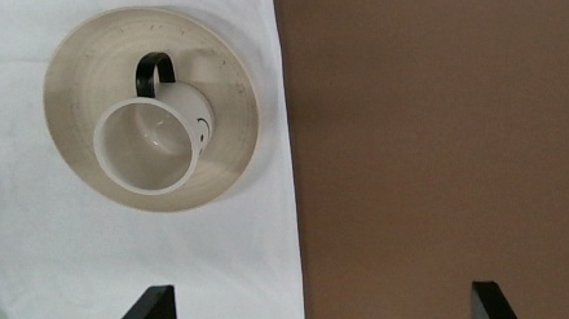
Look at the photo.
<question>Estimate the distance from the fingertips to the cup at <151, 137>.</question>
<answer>44.4 centimetres</answer>
